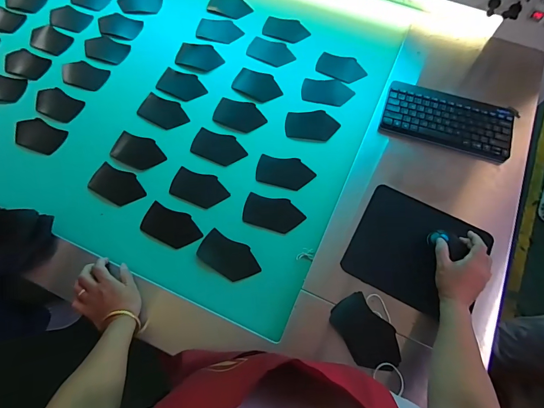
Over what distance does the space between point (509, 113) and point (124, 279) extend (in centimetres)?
89.4

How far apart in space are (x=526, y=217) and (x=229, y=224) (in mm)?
1544

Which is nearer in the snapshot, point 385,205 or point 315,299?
point 315,299

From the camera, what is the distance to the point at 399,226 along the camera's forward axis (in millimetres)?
672

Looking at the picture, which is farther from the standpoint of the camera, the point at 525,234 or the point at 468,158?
the point at 525,234

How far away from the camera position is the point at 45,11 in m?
0.982

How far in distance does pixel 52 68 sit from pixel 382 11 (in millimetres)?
926

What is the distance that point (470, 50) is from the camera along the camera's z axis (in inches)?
35.30

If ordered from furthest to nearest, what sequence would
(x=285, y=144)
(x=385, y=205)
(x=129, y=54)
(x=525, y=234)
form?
(x=525, y=234), (x=129, y=54), (x=285, y=144), (x=385, y=205)

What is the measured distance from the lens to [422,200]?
71.1 cm

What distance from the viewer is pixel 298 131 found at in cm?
80.7

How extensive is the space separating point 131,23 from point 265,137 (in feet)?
1.804

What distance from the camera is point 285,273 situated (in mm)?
665

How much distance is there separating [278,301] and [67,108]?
0.715 meters

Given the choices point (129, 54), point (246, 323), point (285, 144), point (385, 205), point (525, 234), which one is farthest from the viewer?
point (525, 234)

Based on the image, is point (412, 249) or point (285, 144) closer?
point (412, 249)

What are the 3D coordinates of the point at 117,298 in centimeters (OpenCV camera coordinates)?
(-27.7, 17.0, 59.1)

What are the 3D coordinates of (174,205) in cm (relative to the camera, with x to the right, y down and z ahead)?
(-21.5, 0.3, 72.7)

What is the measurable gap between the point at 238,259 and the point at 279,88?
0.454 metres

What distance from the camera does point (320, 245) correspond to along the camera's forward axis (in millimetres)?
670

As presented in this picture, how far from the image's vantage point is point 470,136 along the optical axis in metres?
0.742

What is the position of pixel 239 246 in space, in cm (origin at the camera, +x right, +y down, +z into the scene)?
(-6.7, 8.8, 68.9)

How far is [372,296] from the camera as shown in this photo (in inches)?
24.67
